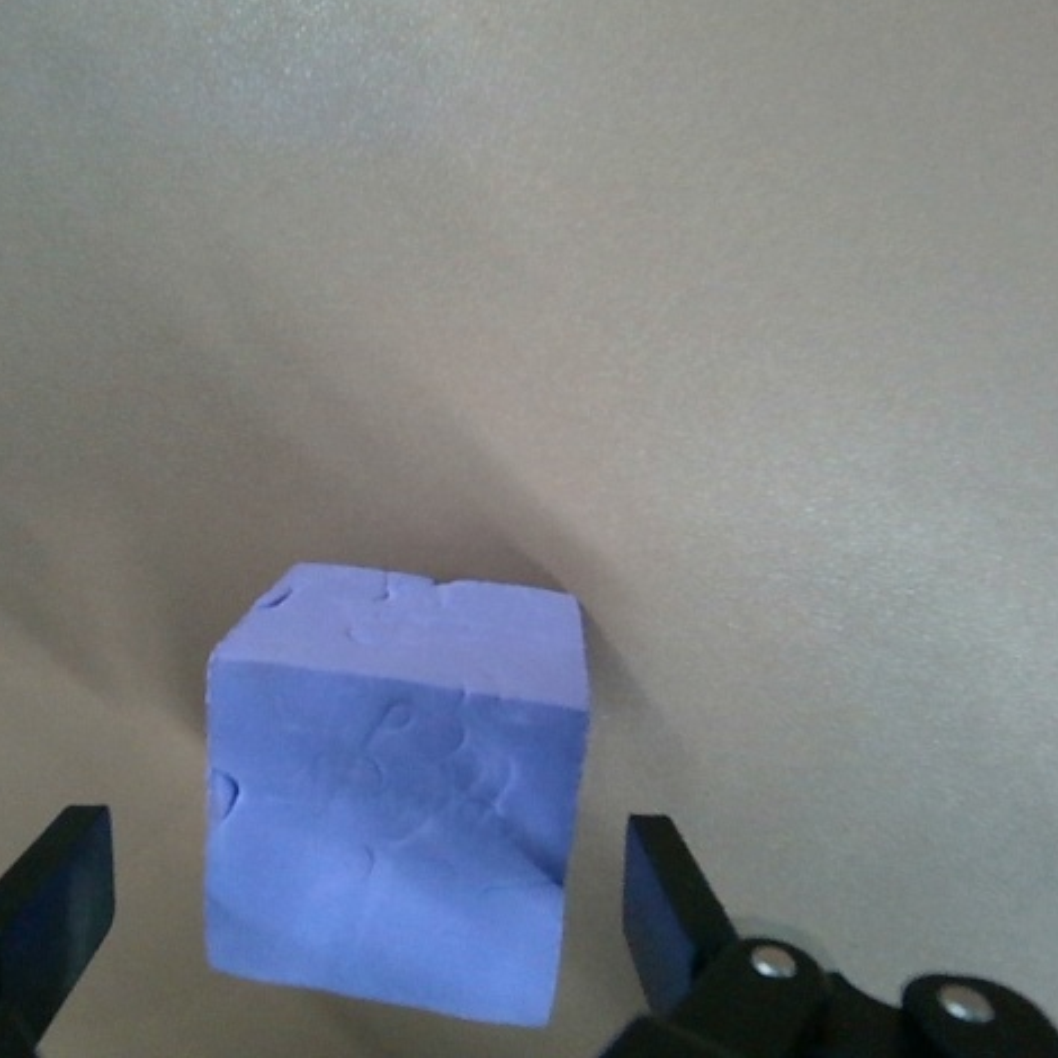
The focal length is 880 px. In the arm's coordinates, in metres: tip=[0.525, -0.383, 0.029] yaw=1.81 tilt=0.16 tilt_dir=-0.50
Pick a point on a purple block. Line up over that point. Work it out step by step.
Purple block: pixel (395, 800)
Going straight down, the gripper lands at: (371, 857)
Offset right in the picture ≈ 0.009 m
Offset up in the picture ≈ 0.026 m
Picture right, in the arm's axes = (cos(yaw), sin(yaw)) = (cos(1.81), sin(1.81)) = (-0.237, 0.972)
Picture up, in the arm's axes = (-sin(yaw), cos(yaw)) = (-0.972, -0.237)
Move = offset right * picture right + offset up * picture up = 0.009 * (-0.237, 0.972) + 0.026 * (-0.972, -0.237) = (-0.027, 0.003) m
New position = tip + move = (0.525, -0.383) + (-0.027, 0.003) = (0.498, -0.380) m
Length of the move = sqrt((-0.027)^2 + 0.003^2) = 0.027 m
Lined up already (within 0.02 m)? 0.027 >= 0.02, so no
